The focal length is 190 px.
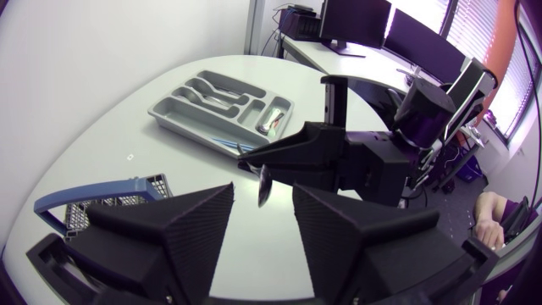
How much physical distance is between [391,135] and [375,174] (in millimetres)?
75

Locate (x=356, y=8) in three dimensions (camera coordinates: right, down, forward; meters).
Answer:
(0.630, -0.866, 0.959)

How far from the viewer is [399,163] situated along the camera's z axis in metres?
0.114

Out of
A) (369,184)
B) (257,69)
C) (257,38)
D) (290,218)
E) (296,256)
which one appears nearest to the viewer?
(369,184)

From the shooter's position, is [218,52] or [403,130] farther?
[218,52]

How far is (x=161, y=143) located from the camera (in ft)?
1.520

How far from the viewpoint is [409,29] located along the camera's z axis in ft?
3.377

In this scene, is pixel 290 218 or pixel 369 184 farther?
pixel 290 218

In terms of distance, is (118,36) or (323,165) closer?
(323,165)

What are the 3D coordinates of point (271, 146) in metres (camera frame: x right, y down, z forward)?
(0.008, 0.008, 0.185)

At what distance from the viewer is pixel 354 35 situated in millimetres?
1111

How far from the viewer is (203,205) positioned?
6.4cm

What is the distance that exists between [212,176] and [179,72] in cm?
54.2

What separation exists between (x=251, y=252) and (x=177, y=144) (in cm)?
32.3

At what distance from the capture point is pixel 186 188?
0.389 metres

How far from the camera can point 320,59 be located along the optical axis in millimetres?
1033

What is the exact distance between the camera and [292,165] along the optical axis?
17.3cm

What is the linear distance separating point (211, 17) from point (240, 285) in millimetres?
1086

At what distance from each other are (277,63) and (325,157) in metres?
0.812

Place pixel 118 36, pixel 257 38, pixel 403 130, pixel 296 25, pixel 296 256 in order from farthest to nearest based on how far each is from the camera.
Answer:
pixel 296 25
pixel 257 38
pixel 118 36
pixel 296 256
pixel 403 130

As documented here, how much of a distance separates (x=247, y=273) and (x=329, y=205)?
12.59 inches

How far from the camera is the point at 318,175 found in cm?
16.6

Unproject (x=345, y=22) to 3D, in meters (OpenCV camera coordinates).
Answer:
(0.543, -0.765, 1.019)
